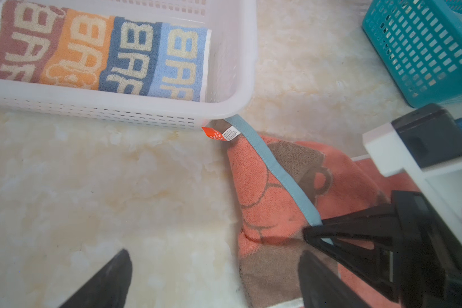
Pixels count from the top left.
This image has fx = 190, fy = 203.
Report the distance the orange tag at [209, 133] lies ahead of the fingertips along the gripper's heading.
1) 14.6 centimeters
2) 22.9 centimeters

1

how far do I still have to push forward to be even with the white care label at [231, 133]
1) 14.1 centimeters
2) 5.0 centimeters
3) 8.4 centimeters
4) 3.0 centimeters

1

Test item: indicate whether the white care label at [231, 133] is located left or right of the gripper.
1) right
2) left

1

